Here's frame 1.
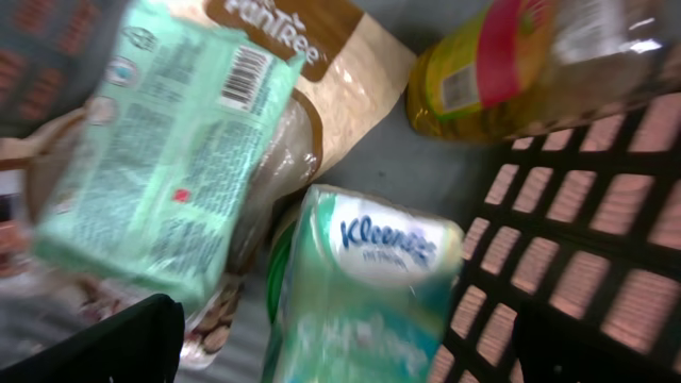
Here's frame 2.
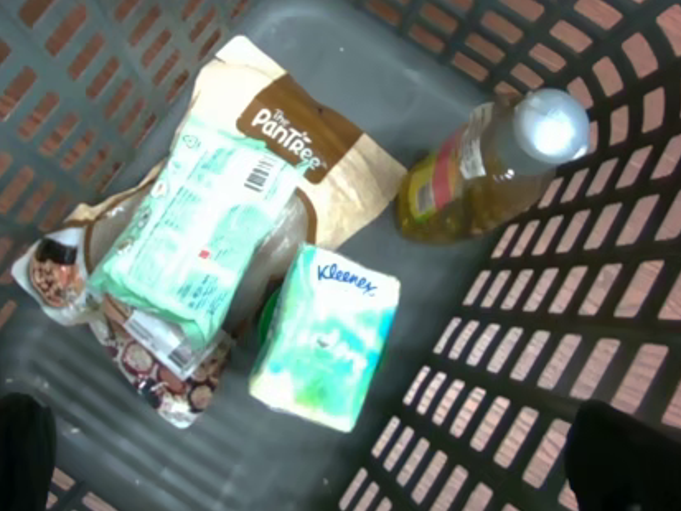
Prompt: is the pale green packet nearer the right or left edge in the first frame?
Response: left

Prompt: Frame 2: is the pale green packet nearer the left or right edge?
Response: left

